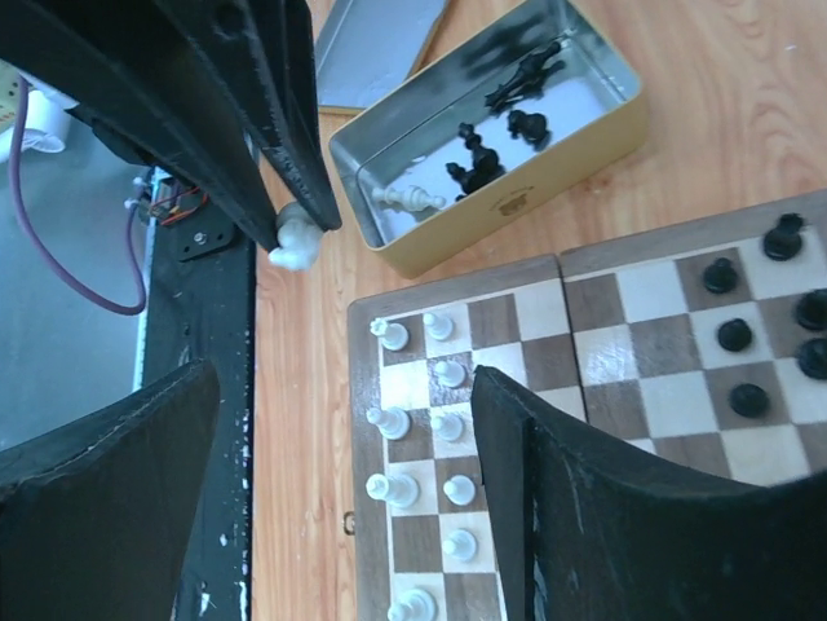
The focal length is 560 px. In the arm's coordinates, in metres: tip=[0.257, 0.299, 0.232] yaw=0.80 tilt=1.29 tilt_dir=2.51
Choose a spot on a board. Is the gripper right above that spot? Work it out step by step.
Board: pixel (593, 322)
Where the gripper would land: (509, 460)
Offset right in the image ≈ 0.059 m
Offset up in the image ≈ 0.068 m
Image right, in the arm's axes = (cos(yaw), sin(yaw)) = (cos(0.80), sin(0.80)) = (0.697, 0.717)
Image up, in the arm's axes = (-sin(yaw), cos(yaw)) = (-0.717, 0.697)
Move = offset right * image right + offset up * image up = 0.059 * (0.697, 0.717) + 0.068 * (-0.717, 0.697) = (-0.008, 0.090) m
Goal = tip + move = (0.257, 0.299) + (-0.008, 0.090) = (0.249, 0.389) m
Length of the move = sqrt((-0.008)^2 + 0.090^2) = 0.090 m
Lined up (within 0.02 m)? 0.090 >= 0.02, so no
